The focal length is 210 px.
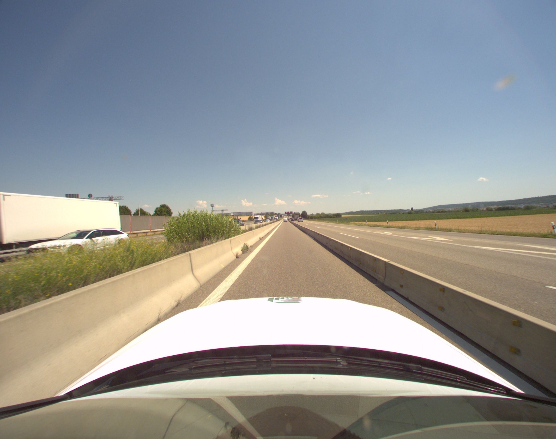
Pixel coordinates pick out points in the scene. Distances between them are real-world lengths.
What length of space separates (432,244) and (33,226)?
2248 cm

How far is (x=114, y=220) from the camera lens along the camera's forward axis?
17.3 metres

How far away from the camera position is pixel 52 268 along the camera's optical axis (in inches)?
110

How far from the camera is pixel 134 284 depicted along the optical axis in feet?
9.87

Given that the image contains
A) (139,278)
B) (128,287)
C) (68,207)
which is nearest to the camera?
(128,287)

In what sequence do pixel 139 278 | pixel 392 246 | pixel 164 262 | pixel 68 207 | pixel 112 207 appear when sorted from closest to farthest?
pixel 139 278, pixel 164 262, pixel 392 246, pixel 68 207, pixel 112 207

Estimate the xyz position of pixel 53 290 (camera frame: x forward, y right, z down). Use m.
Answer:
(2.68, -2.94, 0.92)

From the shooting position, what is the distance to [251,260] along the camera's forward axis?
25.5ft

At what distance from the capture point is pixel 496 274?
217 inches

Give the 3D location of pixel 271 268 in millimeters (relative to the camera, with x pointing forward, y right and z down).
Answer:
(6569, -334, 1556)

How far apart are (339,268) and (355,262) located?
72cm

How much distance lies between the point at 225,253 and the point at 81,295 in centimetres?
518

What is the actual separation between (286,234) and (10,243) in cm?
1772

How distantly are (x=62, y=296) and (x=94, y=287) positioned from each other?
324 millimetres

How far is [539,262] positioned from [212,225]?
11.9 m

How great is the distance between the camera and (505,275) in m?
5.42

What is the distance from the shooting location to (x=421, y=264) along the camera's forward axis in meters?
6.75

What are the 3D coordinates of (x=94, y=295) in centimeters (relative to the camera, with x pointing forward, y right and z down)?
(238, -215, 88)

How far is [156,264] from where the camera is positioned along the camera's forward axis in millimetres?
3594

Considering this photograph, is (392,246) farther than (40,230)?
No

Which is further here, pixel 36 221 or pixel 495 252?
pixel 36 221

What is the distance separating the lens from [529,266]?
6.34 meters

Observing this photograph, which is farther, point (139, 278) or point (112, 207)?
point (112, 207)
